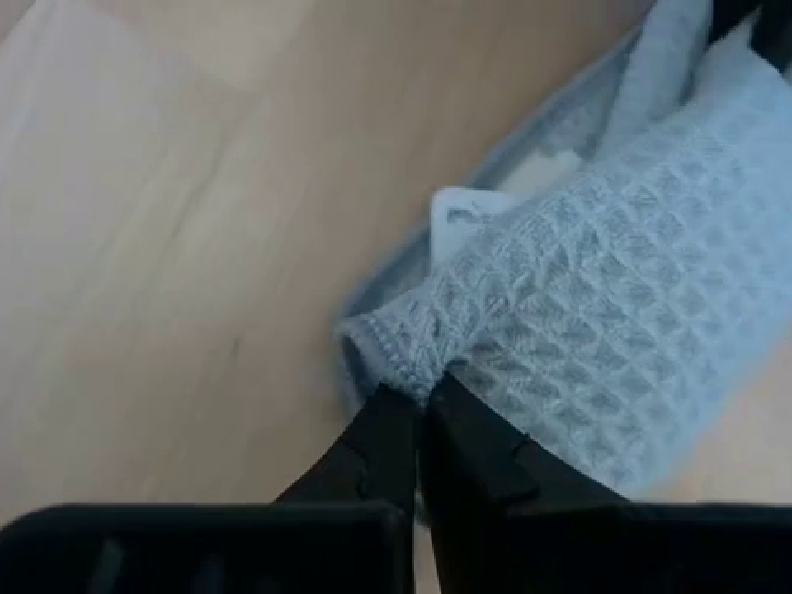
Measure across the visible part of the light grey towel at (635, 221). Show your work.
Real size ≈ 8.1 cm
Edge pixels: (533, 120), (766, 351)
Apparent size = √((766 − 533)² + (351 − 120)²) = 328 px
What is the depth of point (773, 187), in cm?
13.4
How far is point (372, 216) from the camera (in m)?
0.118
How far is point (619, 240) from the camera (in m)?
0.117
